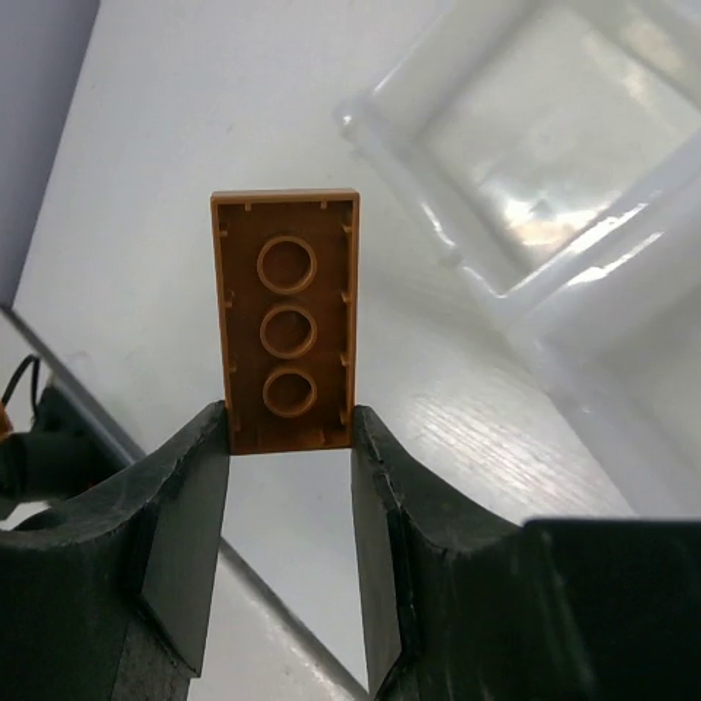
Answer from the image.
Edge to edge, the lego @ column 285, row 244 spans 0.03 m.
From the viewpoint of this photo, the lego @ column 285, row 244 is 0.12 m away.
